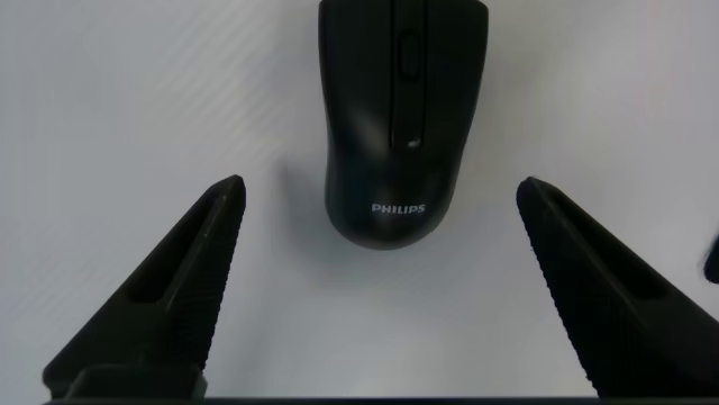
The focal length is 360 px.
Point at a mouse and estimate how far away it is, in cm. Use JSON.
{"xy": [402, 46], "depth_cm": 12.0}
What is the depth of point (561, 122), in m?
0.165
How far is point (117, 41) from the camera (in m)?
0.139
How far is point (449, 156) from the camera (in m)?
0.135
